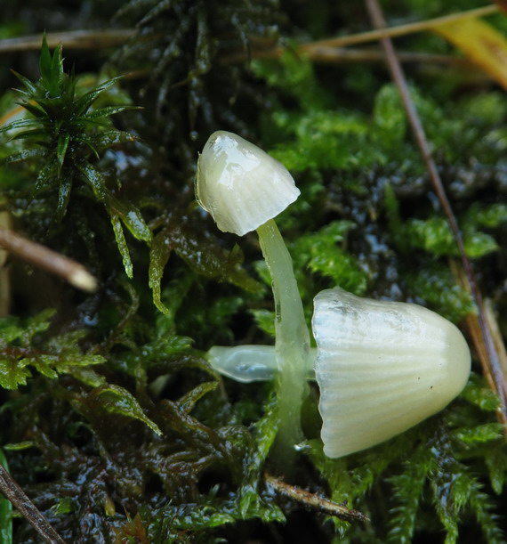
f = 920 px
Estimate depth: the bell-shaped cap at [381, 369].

approx. 0.075 m

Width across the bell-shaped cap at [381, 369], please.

approx. 0.013 m

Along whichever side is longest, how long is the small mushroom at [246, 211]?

approx. 0.024 m

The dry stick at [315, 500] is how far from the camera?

approx. 0.075 m

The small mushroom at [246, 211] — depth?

approx. 0.072 m

